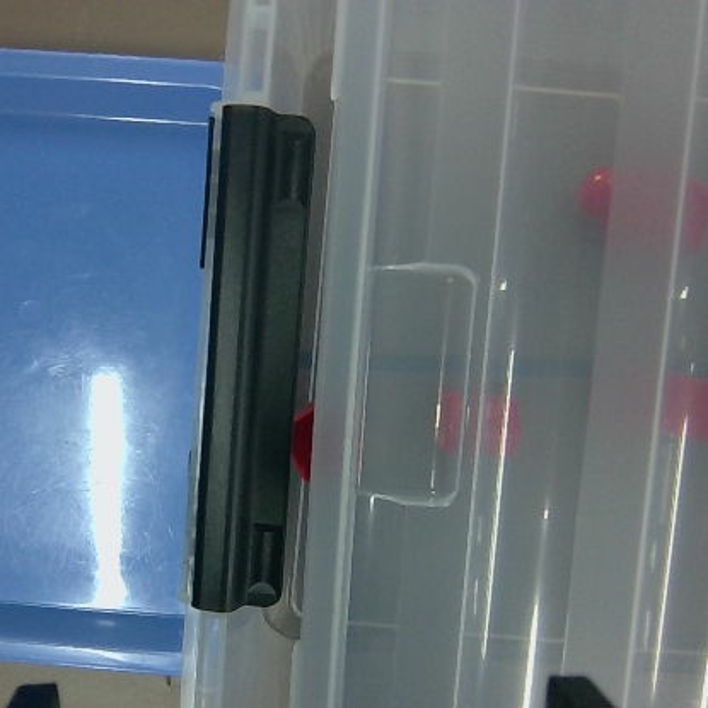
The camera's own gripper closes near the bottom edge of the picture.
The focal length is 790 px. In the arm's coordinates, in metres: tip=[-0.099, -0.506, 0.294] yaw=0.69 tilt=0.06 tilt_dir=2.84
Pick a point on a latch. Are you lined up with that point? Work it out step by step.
Latch: at (246, 359)
Where the gripper would land: (285, 548)
Offset right in the image: about -0.012 m
Offset up in the image: about 0.068 m
Image right, in the arm's axes = (cos(yaw), sin(yaw)) = (cos(0.69), sin(0.69)) = (0.771, 0.637)
Image up, in the arm's axes = (-sin(yaw), cos(yaw)) = (-0.637, 0.771)
Move = offset right * image right + offset up * image up = -0.012 * (0.771, 0.637) + 0.068 * (-0.637, 0.771) = (-0.053, 0.045) m
Goal = tip + move = (-0.099, -0.506) + (-0.053, 0.045) = (-0.152, -0.461) m
Distance to move = sqrt((-0.053)^2 + 0.045^2) = 0.070 m
Lined up (within 0.02 m)? 0.070 >= 0.02, so no
